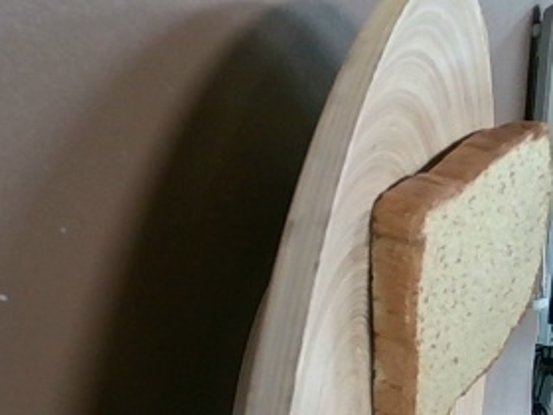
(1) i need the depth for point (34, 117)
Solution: approximately 13.0 cm
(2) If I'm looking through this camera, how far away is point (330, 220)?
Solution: approximately 13.8 cm
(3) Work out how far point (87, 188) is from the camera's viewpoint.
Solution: approximately 14.4 cm
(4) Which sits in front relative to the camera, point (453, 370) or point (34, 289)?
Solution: point (34, 289)
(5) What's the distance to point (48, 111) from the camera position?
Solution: approximately 13.3 cm
